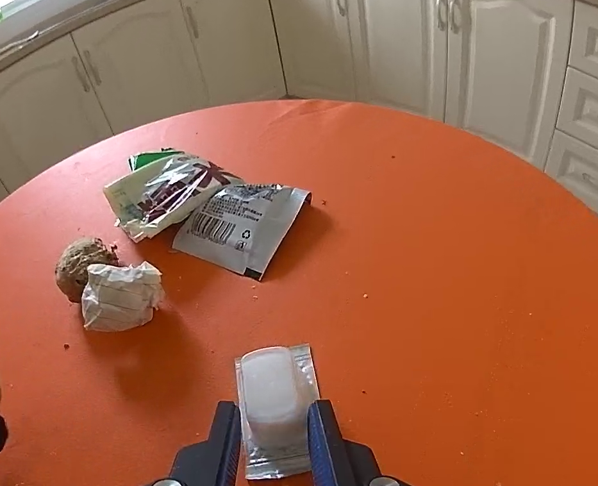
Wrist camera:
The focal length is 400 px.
Q: The white plastic blister pack at pixel <275, 396> and pixel <382, 143>: distance? No need to be exact.
A: 196 mm.
Q: For the log: distance between pixel <476, 394> and pixel <265, 183>? No need to be exact.
A: 170 mm.
Q: How far from the camera would you say pixel <382, 143> is? No need to be exact.
A: 263 mm.
